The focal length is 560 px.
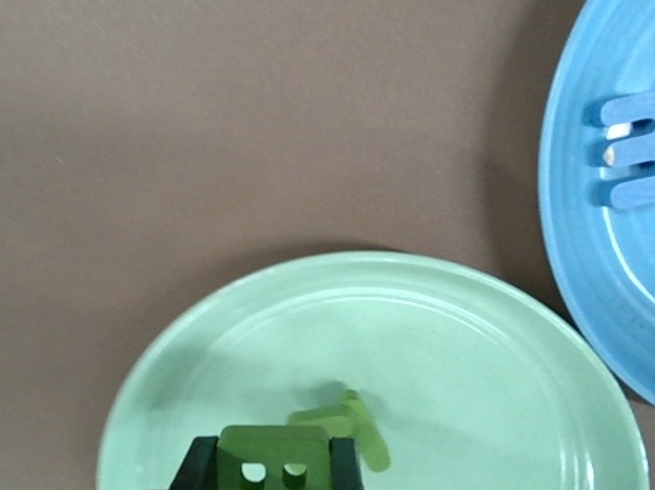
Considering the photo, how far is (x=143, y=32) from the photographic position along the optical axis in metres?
0.194

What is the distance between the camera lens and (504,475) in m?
0.214

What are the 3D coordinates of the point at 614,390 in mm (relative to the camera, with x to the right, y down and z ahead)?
(94, 48, 182)

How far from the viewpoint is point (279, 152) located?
20.0 cm

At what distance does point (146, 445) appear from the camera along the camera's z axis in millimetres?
206

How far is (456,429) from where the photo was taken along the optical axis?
212 millimetres

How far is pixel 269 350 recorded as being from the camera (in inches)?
8.22

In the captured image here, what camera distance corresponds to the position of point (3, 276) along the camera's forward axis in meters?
0.210

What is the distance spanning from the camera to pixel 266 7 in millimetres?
192

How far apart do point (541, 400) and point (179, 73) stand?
7.01 inches

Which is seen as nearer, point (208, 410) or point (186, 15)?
point (186, 15)

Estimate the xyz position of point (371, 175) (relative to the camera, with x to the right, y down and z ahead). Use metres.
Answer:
(0.015, -0.025, 0.201)

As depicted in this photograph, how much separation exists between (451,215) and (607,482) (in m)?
0.113

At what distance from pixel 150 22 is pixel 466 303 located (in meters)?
0.147

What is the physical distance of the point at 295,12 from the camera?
7.57 inches

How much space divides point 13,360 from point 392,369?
152 mm

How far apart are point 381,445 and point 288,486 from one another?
0.054 meters

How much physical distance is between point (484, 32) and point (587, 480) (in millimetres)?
168

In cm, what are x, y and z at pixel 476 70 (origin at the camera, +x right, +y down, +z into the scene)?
(5.1, -5.9, 19.4)
